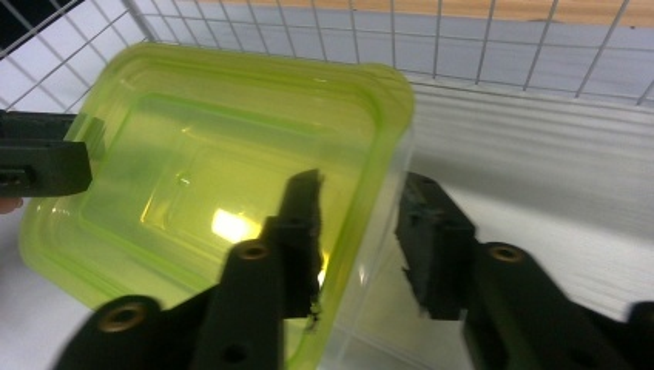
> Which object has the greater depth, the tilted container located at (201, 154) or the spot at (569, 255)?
The tilted container located at (201, 154)
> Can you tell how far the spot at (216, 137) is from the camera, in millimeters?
164mm
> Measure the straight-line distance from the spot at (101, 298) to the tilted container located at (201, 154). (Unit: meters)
0.074m
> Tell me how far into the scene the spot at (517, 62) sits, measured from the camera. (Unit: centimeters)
20.2cm
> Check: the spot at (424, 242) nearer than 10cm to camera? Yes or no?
Yes
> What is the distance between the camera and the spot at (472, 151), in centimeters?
17.2cm
